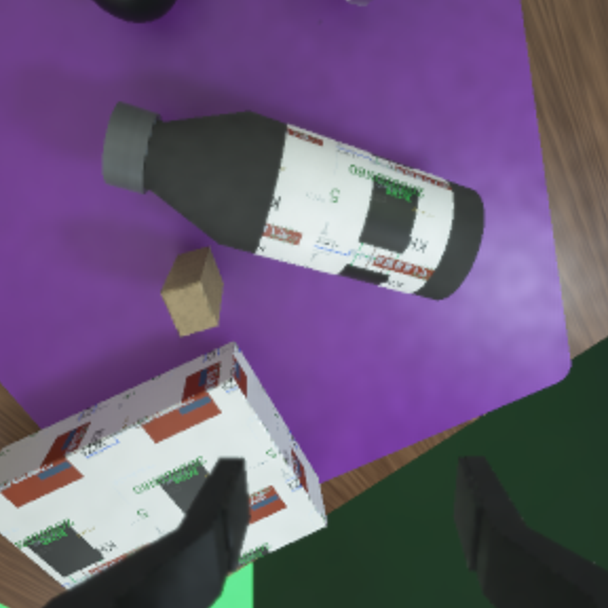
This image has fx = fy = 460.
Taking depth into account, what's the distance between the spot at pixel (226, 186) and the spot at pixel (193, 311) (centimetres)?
4.9 centimeters.
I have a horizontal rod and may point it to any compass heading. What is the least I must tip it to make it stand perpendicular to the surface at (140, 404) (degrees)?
0 deg.
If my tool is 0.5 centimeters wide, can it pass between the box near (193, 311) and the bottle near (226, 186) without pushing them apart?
Yes.
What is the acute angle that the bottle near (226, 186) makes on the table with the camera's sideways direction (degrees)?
16 deg.
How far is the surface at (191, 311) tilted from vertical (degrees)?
90 deg.
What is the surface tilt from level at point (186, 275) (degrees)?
89 deg.
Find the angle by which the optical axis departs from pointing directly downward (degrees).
23 deg.
